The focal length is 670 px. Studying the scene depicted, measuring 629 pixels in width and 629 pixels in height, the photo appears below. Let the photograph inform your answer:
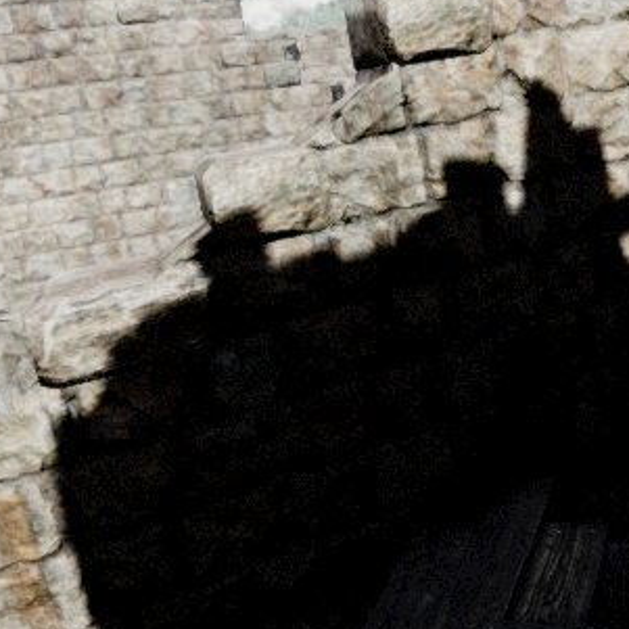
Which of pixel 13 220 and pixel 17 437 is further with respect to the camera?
pixel 13 220

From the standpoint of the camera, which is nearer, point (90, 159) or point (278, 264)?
point (278, 264)

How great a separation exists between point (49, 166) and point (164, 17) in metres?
3.35

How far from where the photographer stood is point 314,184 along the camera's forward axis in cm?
380

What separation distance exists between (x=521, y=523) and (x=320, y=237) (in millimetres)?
2167

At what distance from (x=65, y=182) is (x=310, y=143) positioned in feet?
31.2

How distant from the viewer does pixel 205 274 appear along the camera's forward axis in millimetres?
3805

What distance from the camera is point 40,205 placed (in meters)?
12.1

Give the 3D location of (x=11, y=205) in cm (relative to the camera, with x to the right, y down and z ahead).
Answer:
(-524, -200, 1203)

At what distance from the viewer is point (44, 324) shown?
12.0ft

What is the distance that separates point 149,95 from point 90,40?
133 cm

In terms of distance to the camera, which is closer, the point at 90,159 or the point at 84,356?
the point at 84,356

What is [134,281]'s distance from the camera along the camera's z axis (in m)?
3.83

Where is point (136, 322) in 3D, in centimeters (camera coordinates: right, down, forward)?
(-94, 1, 375)

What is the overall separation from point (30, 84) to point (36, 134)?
2.84ft

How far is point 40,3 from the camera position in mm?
11259

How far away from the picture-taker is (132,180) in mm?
12361

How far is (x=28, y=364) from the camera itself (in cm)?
384

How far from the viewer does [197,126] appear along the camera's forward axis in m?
12.4

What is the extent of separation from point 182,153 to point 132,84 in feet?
4.94

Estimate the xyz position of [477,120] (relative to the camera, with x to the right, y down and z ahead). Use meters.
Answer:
(1.03, -1.24, 4.00)
